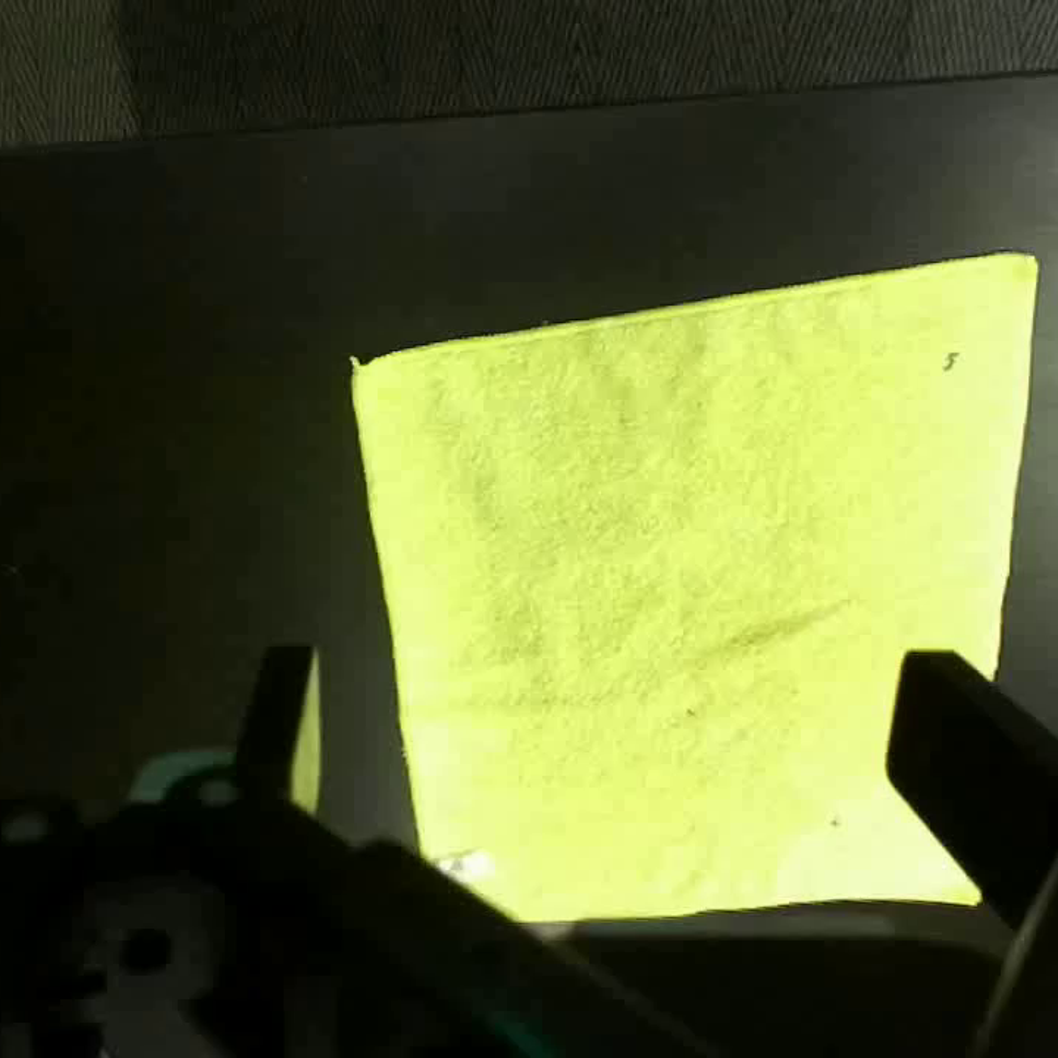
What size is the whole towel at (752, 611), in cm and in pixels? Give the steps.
Real size ≈ 31.9 cm
Opposite edges: (396, 663), (1009, 575)
Size in pixels = √((1009 − 396)² + (663 − 575)²) = 619 px
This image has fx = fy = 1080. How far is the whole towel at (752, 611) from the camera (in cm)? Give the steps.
Distance = focal length × real size / size in pixels = 1080 × 31.9 / 619 = 55.7 cm
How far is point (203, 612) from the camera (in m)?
0.61
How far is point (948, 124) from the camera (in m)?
0.46
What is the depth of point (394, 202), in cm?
50.6
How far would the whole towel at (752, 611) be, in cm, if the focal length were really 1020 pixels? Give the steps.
Distance = focal length × real size / size in pixels = 1020 × 31.9 / 619 = 52.6 cm
